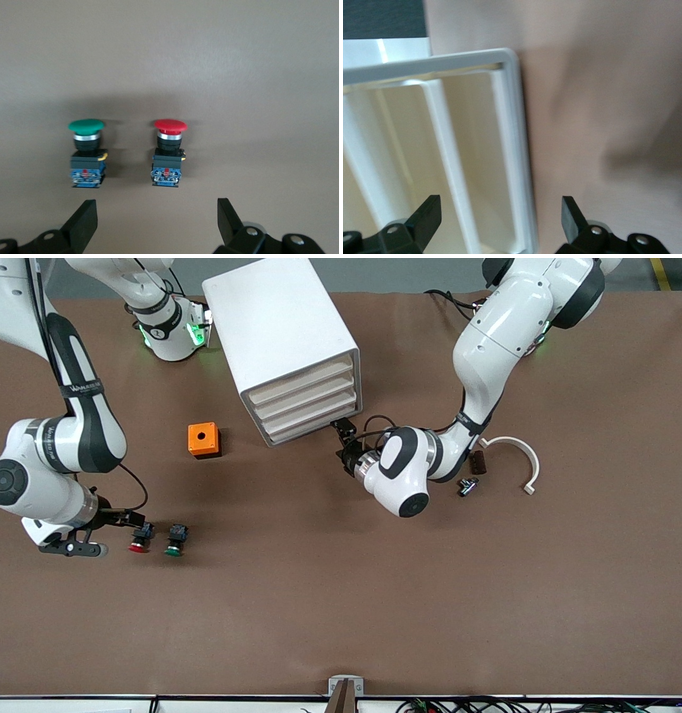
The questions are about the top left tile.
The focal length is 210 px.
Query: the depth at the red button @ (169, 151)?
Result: About 244 mm from the camera.
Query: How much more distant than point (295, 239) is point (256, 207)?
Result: Depth difference is 198 mm.
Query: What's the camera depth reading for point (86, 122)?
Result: Roughly 248 mm.
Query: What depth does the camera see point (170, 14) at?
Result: About 237 mm.
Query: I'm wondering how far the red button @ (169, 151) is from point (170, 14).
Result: They're about 160 mm apart.
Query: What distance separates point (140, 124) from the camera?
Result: Around 264 mm.
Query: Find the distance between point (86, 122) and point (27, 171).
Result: Around 112 mm.
